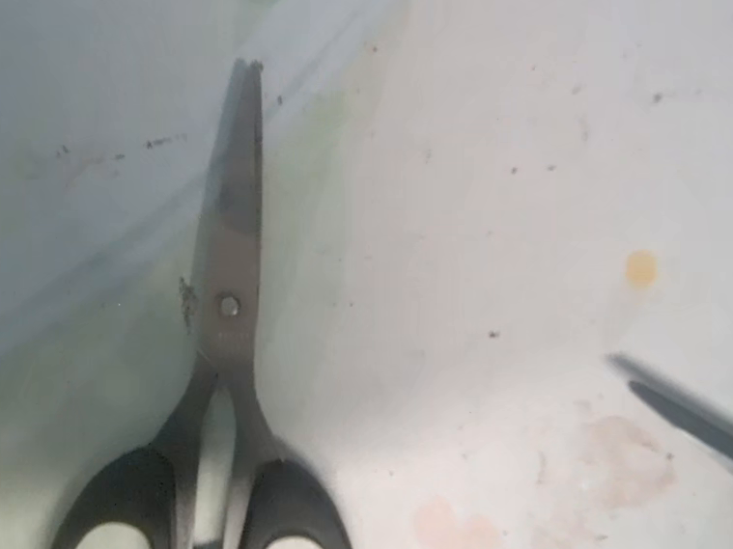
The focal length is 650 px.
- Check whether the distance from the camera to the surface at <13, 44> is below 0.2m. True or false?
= true
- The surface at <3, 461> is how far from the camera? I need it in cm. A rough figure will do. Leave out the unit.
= 11
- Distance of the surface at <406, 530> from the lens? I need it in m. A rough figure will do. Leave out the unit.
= 0.13
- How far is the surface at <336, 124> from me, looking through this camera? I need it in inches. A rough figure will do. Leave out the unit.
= 5
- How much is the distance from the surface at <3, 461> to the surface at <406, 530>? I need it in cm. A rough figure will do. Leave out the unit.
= 8
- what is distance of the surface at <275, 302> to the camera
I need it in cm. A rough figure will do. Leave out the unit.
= 12
